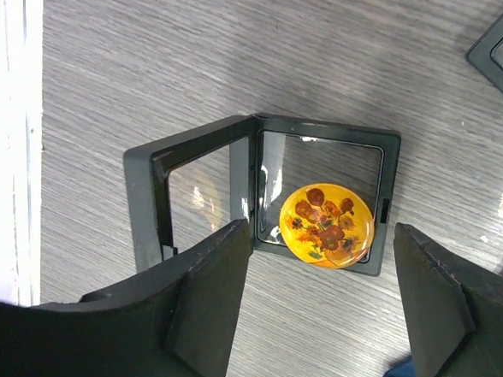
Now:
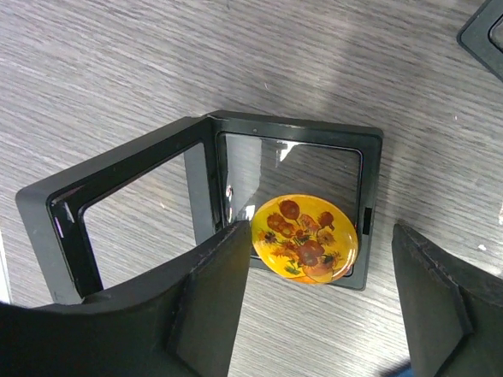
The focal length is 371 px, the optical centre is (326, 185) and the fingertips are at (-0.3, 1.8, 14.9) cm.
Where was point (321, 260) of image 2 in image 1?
[341, 244]
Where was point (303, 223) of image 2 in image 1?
[326, 209]
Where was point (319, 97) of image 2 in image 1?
[348, 104]
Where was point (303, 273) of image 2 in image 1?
[324, 258]
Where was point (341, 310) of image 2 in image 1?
[356, 300]
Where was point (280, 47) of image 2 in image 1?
[317, 61]
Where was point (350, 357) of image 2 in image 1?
[361, 347]
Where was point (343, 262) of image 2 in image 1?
[360, 246]
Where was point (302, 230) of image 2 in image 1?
[325, 215]
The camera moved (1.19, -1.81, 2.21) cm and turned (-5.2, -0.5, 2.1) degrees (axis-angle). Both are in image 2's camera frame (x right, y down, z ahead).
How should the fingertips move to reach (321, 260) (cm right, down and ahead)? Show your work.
Match in image 1: (341, 244)
Lens distortion: small
Corrected for the turn = (341, 244) rotated by (5.2, 0.5, -2.1) degrees = (346, 209)
Parallax in y = 209 − 260 = -51 px
Pixels from centre = 209 − 185 = 24 px
Depth = (focal length × move down − pixels from centre × move ahead) / parallax = (371 × (-1.81) − 24 × 2.21) / (-51) = (-671.51 − 53.04) / (-51) = -724.55 / (-51) = 14.2 cm
Right of the camera = (x − centre x) × depth / focal length = (321 − 326) × 14.2 / 371 = -0.2 cm
Down from the camera = (y − centre y) × depth / focal length = (260 − 185) × 14.2 / 371 = 2.9 cm
Offset = (right, down, depth) − fingertips = (-0.2, 2.9, 14.2) − (-0.3, 1.8, 14.9) = (0.1, 1.1, -0.7) cm
Is that point where the fingertips would close? yes
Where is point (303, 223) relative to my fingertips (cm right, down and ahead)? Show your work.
Match in image 1: (326, 209)
Lens distortion: small
Corrected for the turn = (326, 209) rotated by (5.2, 0.5, -2.1) degrees = (329, 175)
Parallax in y = 175 − 223 = -48 px
Pixels from centre = 175 − 185 = -10 px
Depth = (focal length × move down − pixels from centre × move ahead) / parallax = (371 × (-1.81) − (-10) × 2.21) / (-48) = (-671.51 − (-22.1)) / (-48) = -649.41 / (-48) = 13.5 cm
Right of the camera = (x − centre x) × depth / focal length = (303 − 326) × 13.5 / 371 = -0.8 cm
Down from the camera = (y − centre y) × depth / focal length = (223 − 185) × 13.5 / 371 = 1.4 cm
Offset = (right, down, depth) − fingertips = (-0.8, 1.4, 13.5) − (-0.3, 1.8, 14.9) = (-0.5, -0.4, -1.4) cm
Is that point where the fingertips would close? maybe
